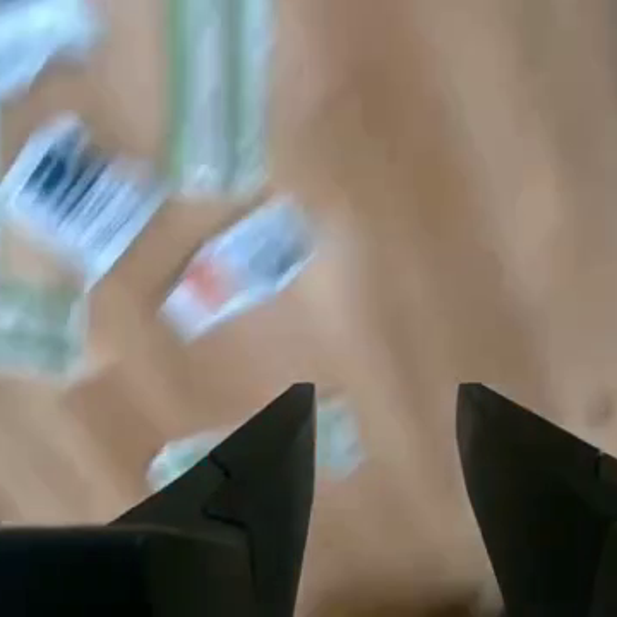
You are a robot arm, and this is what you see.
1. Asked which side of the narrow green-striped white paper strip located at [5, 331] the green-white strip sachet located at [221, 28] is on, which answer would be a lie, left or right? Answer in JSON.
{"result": "left"}
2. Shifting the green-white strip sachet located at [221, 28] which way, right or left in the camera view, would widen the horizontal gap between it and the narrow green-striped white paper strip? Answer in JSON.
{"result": "right"}
